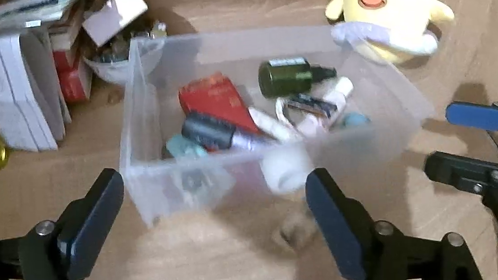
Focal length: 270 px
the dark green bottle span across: 1.6 inches
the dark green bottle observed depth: 11.2 inches
